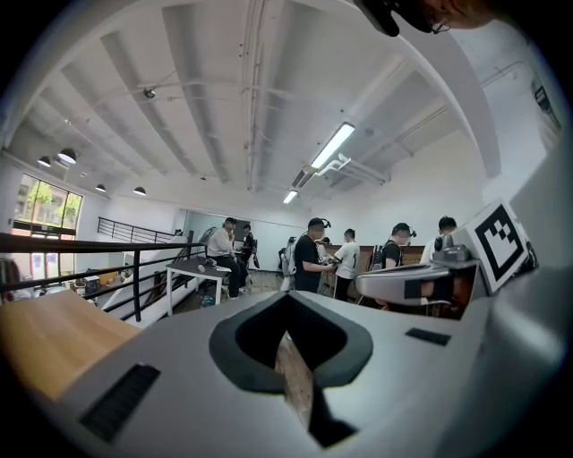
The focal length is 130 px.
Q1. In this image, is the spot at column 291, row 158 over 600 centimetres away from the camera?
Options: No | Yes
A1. No

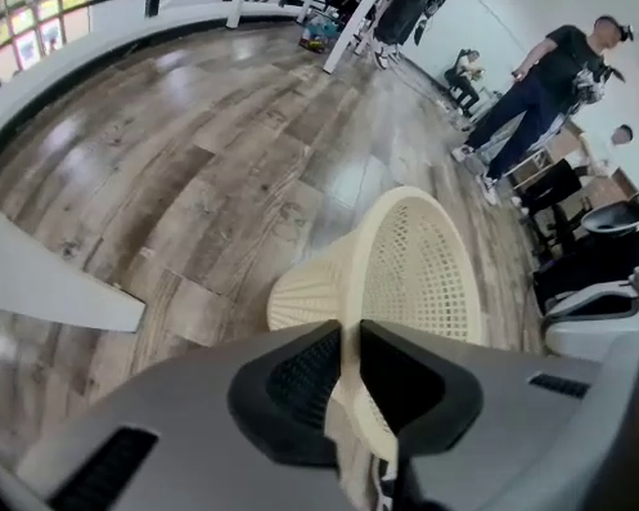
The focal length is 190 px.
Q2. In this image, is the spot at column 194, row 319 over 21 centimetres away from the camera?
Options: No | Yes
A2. Yes

